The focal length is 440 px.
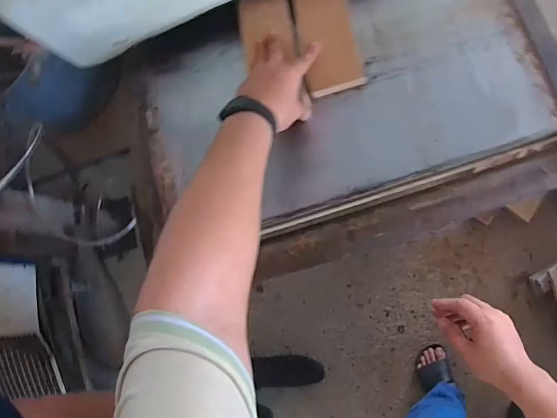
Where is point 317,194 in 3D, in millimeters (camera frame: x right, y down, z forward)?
(52, -20, 592)

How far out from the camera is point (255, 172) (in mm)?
441

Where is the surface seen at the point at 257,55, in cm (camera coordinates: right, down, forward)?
(-3.7, -21.4, 59.9)

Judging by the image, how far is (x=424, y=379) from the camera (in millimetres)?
1283

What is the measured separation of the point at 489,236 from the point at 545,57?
87.3cm

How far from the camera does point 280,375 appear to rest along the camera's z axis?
4.737 ft

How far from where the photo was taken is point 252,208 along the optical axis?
423 millimetres

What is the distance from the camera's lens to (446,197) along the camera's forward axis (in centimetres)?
54.6

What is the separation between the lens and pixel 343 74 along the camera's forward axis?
59.7 cm

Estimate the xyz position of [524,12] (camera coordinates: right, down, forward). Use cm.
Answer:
(34.7, -29.0, 51.8)

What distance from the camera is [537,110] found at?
508mm

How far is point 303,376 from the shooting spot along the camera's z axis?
1.421m

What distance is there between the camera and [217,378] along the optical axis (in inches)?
11.41
